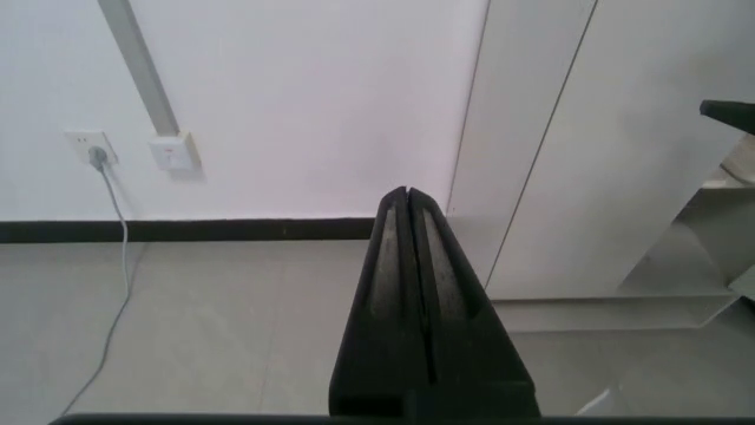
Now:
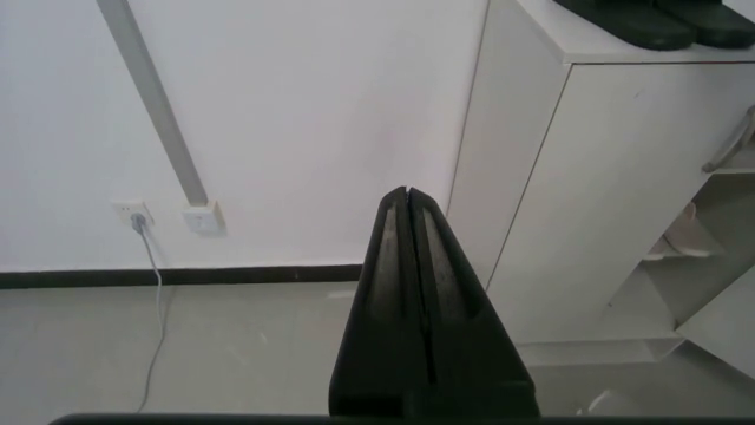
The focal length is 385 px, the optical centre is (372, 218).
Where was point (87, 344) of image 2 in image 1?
[38, 304]
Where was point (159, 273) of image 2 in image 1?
[127, 226]
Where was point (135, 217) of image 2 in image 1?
[93, 151]
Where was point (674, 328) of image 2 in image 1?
[725, 284]
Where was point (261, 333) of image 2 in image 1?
[242, 294]
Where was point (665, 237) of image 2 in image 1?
[724, 167]
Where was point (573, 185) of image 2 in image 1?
[639, 47]
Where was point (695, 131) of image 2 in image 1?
out of view
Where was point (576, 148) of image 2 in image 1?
out of view
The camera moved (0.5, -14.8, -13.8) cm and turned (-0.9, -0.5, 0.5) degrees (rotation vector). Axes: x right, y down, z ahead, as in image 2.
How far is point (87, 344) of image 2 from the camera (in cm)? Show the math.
Match in image 1: (38, 304)
Lens distortion: small
Corrected for the turn = (38, 304) rotated by (0.9, 0.5, -0.5) degrees = (46, 300)
Disparity in y = 300 - 344 = -44 px
Pixels from centre = 300 - 218 = 82 px
Depth = (focal length * move down - pixels from centre * move ahead) / disparity = (385 * (-14.8) - 82 * (-13.8)) / (-44) = (-5698 - (-1131.6)) / (-44) = -4566.4 / (-44) = 103.8 cm
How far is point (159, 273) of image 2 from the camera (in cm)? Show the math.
Match in image 1: (127, 226)
Lens distortion: small
Corrected for the turn = (127, 226) rotated by (0.9, 0.5, -0.5) degrees = (132, 222)
Disparity in y = 222 - 273 = -51 px
Pixels from centre = 222 - 218 = 4 px
Depth = (focal length * move down - pixels from centre * move ahead) / disparity = (385 * (-14.8) - 4 * (-13.8)) / (-51) = (-5698 - (-55.2)) / (-51) = -5642.8 / (-51) = 110.6 cm
